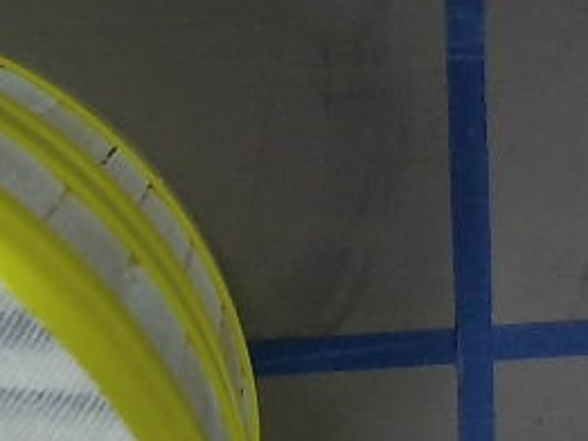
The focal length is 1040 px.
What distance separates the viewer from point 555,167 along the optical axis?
276 millimetres

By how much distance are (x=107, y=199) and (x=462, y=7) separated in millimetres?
119

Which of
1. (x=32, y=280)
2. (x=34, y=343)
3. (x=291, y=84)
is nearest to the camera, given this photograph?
(x=32, y=280)

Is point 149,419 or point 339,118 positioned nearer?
point 149,419

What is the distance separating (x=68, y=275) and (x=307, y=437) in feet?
0.47

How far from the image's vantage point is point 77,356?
16.0cm

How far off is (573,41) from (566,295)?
6.7cm

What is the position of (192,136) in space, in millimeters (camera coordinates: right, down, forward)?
(-26, -22, 268)

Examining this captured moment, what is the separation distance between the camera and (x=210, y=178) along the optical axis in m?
0.27

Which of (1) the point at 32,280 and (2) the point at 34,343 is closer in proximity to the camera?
(1) the point at 32,280

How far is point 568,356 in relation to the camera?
0.29 metres

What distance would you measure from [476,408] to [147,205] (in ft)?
0.39

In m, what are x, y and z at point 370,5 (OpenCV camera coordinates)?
(0.019, -0.055, 0.264)

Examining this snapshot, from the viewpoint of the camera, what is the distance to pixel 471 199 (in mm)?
276

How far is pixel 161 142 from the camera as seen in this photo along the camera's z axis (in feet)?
0.88

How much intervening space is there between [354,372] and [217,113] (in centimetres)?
7.9

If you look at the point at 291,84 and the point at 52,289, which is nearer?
the point at 52,289

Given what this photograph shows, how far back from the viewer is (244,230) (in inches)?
10.77

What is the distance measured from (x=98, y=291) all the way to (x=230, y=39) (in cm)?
11.8

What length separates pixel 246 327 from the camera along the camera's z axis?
0.915 ft

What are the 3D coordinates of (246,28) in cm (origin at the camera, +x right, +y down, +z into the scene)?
(-1.2, -4.9, 26.3)

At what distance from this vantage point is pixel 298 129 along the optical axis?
269mm

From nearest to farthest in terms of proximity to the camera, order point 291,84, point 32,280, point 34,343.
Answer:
1. point 32,280
2. point 34,343
3. point 291,84
